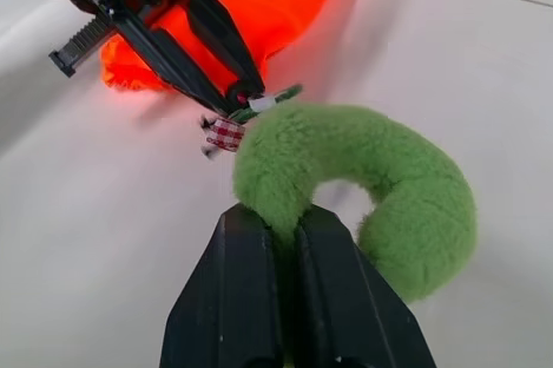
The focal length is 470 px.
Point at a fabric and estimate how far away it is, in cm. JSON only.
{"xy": [416, 236], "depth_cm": 8.6}
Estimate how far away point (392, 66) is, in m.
0.254
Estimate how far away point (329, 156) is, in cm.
9.1
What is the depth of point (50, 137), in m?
0.277
